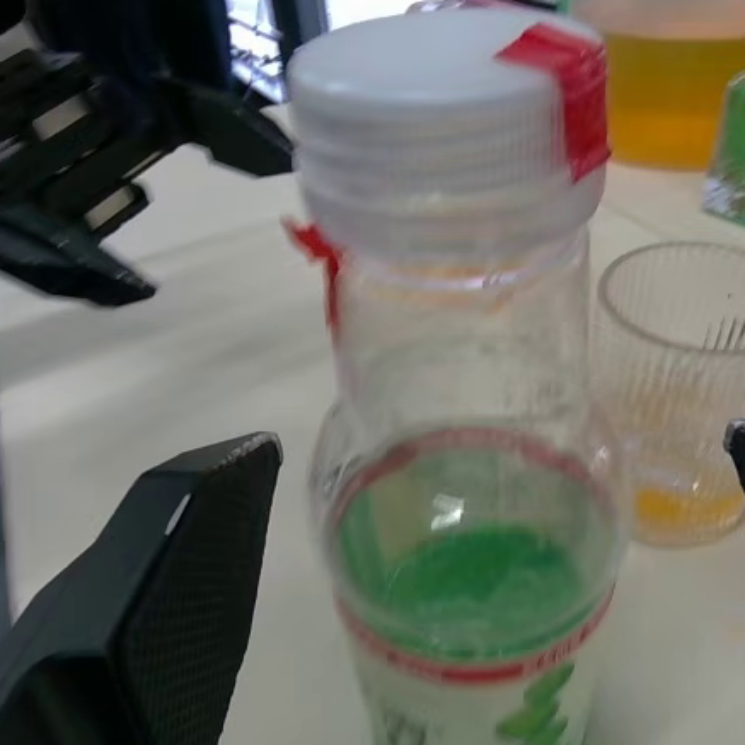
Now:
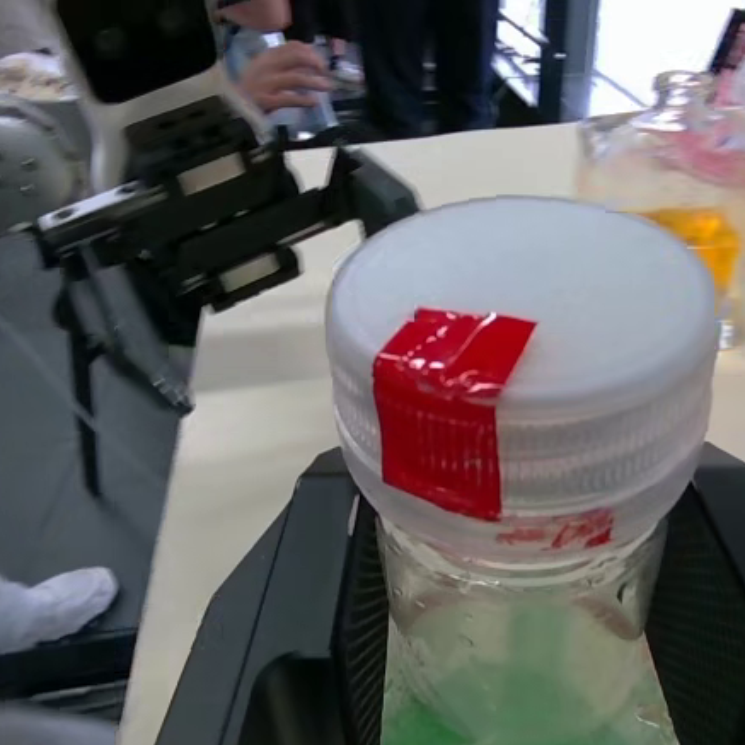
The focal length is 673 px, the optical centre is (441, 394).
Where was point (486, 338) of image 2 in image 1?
moved
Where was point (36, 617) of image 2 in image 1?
out of view
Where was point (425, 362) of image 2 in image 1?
moved
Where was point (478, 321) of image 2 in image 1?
moved
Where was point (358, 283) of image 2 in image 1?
moved
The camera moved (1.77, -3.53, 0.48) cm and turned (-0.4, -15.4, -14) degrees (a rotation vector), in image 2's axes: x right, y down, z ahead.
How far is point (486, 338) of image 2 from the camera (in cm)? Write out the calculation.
Same point in image 1: it moved, so can't triangulate
Depth by eye ≈ 5.8 cm
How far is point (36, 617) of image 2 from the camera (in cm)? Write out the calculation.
Same point in image 1: out of view, so can't triangulate
Depth by eye ≈ 94.8 cm
